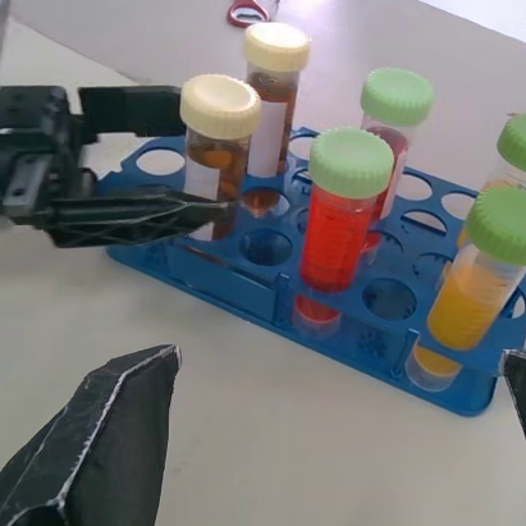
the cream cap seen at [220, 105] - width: 3.5 cm
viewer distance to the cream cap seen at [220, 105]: 21.7 cm
